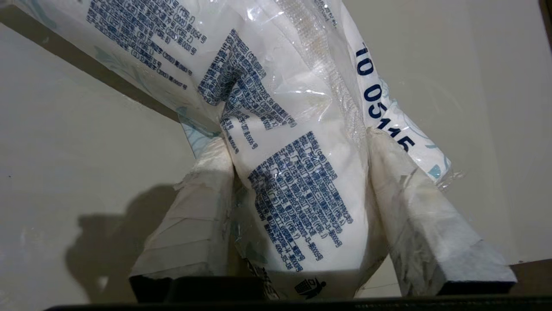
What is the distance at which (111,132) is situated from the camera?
290mm

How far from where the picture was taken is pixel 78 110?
0.285 meters

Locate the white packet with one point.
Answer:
(280, 108)

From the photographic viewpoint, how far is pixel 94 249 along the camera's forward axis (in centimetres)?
27.8

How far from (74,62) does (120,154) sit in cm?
10.7

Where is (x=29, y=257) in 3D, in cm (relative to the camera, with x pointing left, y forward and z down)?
(23.9, 26.5, 9.7)

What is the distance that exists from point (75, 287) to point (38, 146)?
14.5 centimetres

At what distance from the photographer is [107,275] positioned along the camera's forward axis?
0.278m

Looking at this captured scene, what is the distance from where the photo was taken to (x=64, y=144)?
279 mm

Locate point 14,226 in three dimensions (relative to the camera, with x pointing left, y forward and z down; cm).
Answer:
(25.2, 26.3, 6.8)

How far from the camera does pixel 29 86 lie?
0.902ft

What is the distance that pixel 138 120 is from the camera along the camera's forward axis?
0.977ft

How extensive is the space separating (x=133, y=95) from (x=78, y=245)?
0.162 meters

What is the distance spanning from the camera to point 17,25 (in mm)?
275

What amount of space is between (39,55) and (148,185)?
0.557 ft
